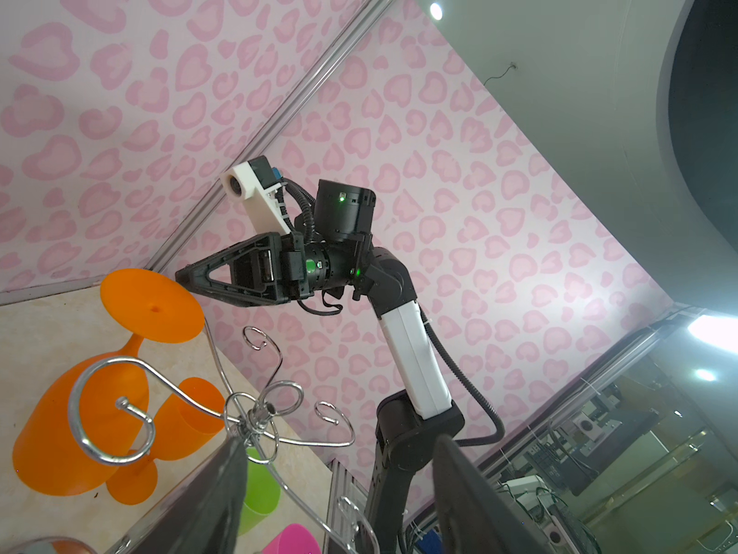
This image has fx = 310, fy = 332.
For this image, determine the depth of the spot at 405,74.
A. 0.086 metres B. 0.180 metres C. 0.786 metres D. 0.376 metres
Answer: C
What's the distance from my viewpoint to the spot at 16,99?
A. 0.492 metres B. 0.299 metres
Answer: B
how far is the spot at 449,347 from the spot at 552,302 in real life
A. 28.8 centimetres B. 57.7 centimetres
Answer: A
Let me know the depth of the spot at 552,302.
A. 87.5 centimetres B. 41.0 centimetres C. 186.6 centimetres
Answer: A
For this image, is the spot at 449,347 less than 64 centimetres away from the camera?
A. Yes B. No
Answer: B
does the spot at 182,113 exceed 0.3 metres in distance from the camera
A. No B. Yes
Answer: B
